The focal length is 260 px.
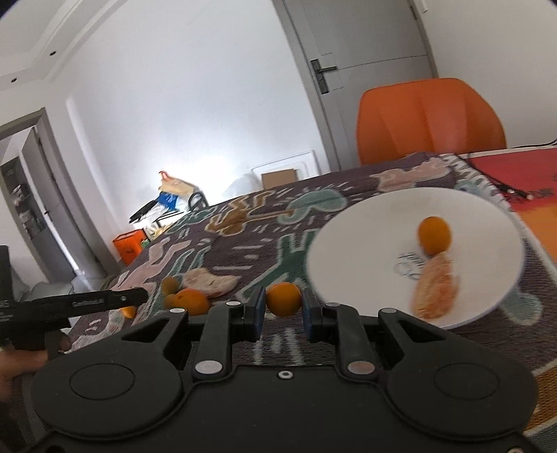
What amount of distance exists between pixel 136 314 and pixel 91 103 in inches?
99.29

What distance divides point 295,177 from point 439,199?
1536 millimetres

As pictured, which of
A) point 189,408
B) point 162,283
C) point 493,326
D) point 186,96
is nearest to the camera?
point 189,408

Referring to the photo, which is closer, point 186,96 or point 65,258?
point 186,96

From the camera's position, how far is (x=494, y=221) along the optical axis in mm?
194

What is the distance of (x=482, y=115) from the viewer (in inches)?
21.35

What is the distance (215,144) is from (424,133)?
150.0cm

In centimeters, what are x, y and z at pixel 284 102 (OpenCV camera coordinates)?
(-0.8, -83.4, 156.3)

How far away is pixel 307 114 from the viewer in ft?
5.176

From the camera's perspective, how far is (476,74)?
0.815 meters

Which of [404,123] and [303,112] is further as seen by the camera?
[303,112]

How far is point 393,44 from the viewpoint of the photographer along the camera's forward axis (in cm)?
122.0

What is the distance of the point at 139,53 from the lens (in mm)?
1466

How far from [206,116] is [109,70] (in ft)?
3.736

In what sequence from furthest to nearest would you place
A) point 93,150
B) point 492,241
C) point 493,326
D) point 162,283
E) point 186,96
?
1. point 93,150
2. point 186,96
3. point 162,283
4. point 492,241
5. point 493,326

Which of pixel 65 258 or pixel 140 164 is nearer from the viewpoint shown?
pixel 140 164

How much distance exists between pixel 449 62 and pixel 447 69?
6.6cm

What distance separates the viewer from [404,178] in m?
0.396

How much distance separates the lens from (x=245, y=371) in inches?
2.22

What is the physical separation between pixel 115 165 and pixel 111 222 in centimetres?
68.2

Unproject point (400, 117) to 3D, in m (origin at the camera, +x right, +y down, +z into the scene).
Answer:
(0.339, -0.331, 0.663)

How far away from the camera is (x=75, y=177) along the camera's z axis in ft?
6.550

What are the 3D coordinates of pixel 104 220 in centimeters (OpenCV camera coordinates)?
(-194.9, -10.7, 229.8)
